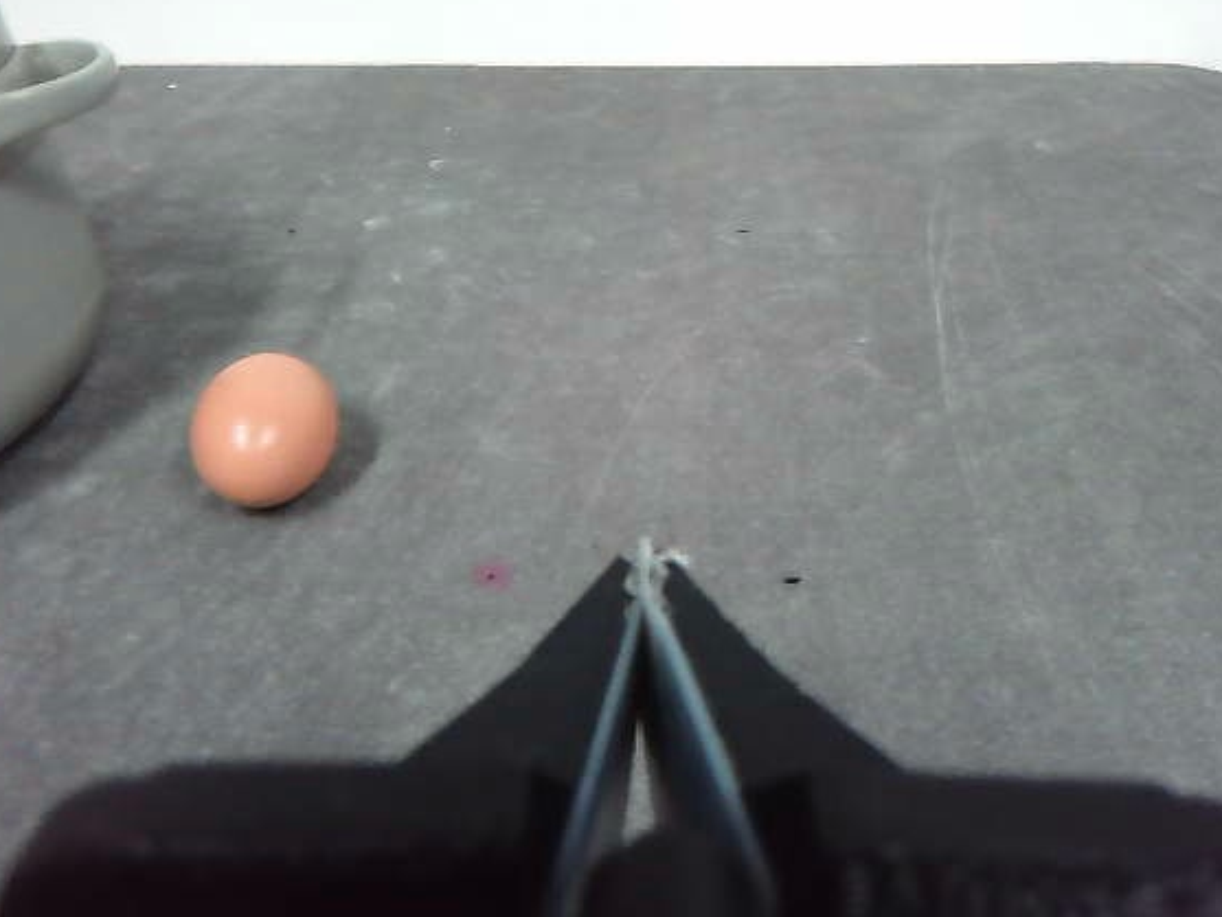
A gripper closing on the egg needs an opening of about 1.8 inches.
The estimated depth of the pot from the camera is 11.9 inches.
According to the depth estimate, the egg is 11.8 inches from the camera.
